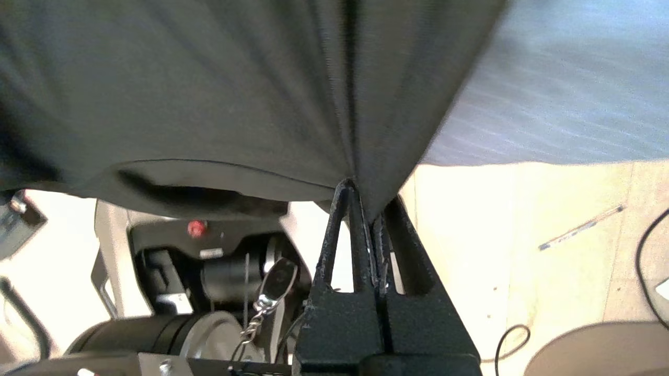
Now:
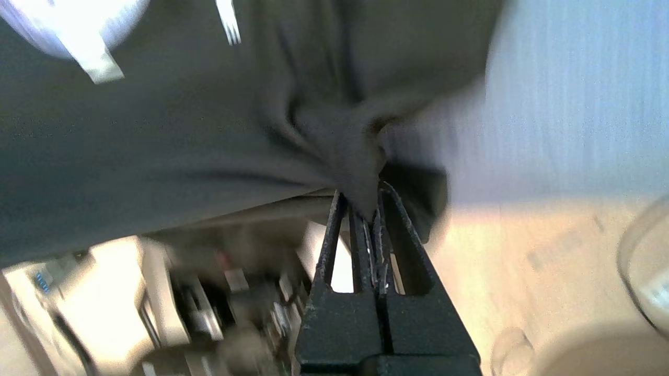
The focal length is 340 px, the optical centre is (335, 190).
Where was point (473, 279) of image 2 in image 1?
[474, 268]
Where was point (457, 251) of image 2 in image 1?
[459, 236]
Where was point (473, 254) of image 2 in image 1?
[478, 240]
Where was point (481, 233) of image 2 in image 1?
[489, 217]
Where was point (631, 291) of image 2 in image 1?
[644, 291]
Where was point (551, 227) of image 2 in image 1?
[569, 216]
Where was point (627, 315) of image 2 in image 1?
[638, 315]
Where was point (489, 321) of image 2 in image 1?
[486, 314]
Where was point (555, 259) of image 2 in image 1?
[567, 252]
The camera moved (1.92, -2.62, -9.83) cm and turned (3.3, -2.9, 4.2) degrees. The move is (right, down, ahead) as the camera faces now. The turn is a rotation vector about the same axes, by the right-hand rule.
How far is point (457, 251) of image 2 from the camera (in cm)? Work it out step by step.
In image 1: (459, 236)
Lens distortion: small
Corrected for the turn = (459, 236) rotated by (-3.3, 2.9, -4.2) degrees = (484, 247)
Parallax in x = 484 - 457 = 27 px
Pixels from centre = 484 - 335 = 149 px
Depth = (focal length * move right - pixels from centre * move ahead) / parallax = (340 * 1.92 - 149 * (-9.83)) / 27 = (652.8 - (-1464.67)) / 27 = 2117.47 / 27 = 78.4 cm
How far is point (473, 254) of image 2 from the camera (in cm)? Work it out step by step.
In image 1: (478, 240)
Lens distortion: small
Corrected for the turn = (478, 240) rotated by (-3.3, 2.9, -4.2) degrees = (504, 250)
Parallax in x = 504 - 473 = 31 px
Pixels from centre = 504 - 335 = 169 px
Depth = (focal length * move right - pixels from centre * move ahead) / parallax = (340 * 1.92 - 169 * (-9.83)) / 31 = (652.8 - (-1661.27)) / 31 = 2314.07 / 31 = 74.6 cm
